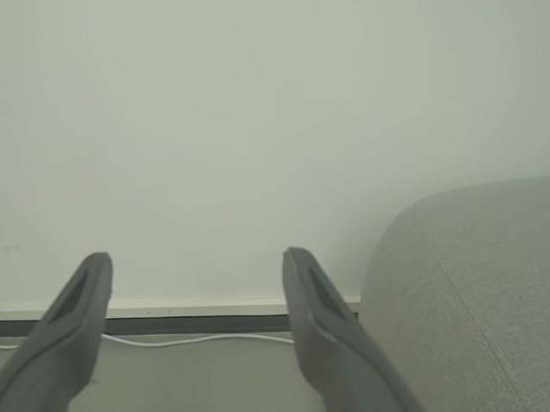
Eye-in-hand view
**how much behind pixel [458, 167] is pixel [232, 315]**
4.7 inches

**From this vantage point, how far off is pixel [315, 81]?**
22.4 inches

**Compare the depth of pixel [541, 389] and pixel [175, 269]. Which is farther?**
pixel [175, 269]

